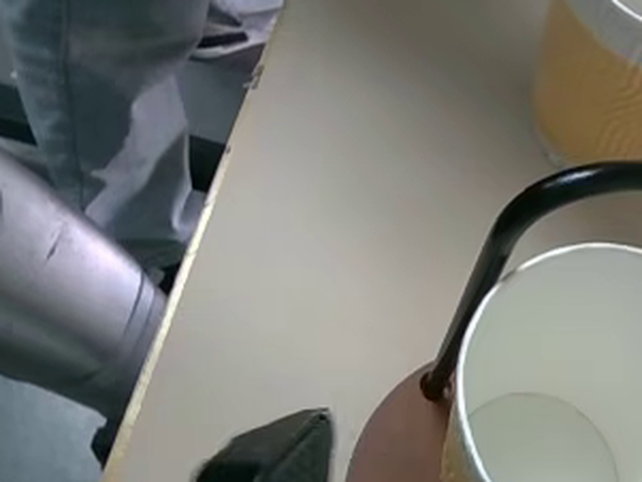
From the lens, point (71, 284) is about 41.3 cm away.
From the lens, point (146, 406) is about 25.3 cm away.
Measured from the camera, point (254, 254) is 27.8 cm away.
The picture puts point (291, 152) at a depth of 29.7 cm.
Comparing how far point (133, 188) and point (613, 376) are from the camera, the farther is point (133, 188).
